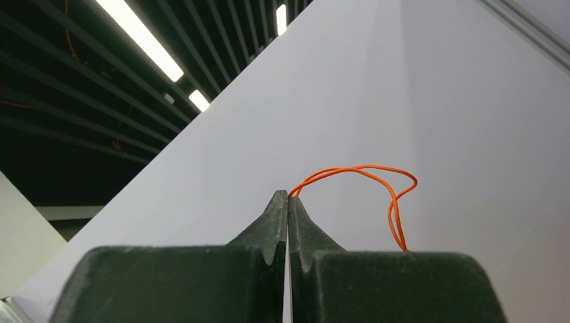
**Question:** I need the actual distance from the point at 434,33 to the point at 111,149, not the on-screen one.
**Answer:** 257cm.

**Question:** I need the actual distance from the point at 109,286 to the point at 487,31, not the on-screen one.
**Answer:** 88cm.

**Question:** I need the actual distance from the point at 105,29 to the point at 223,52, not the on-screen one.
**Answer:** 120cm.

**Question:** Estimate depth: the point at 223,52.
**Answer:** 278cm.

